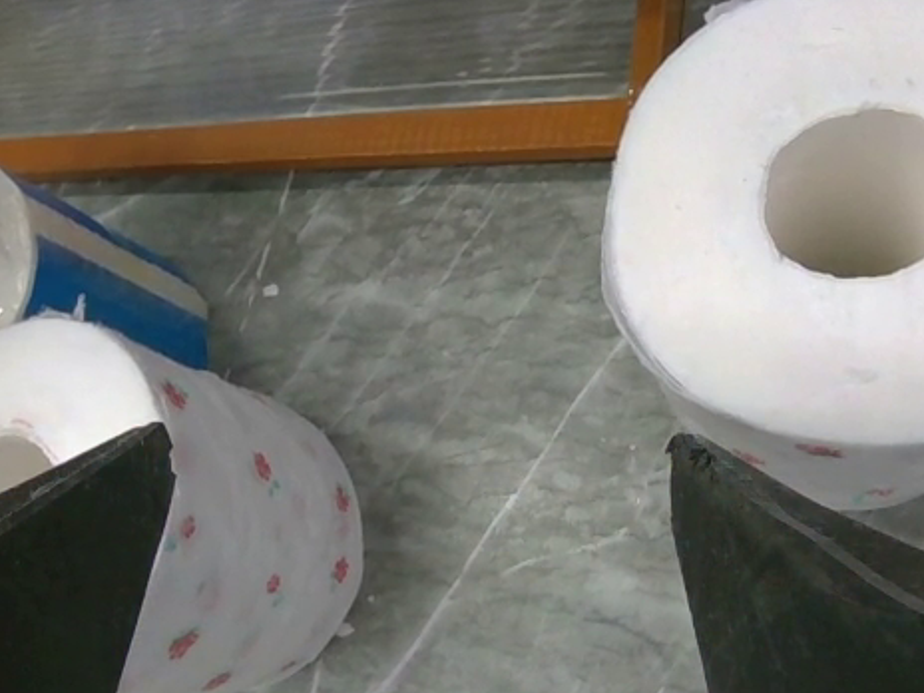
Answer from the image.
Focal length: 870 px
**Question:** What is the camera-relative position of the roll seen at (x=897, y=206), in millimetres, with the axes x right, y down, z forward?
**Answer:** 103, -31, 196

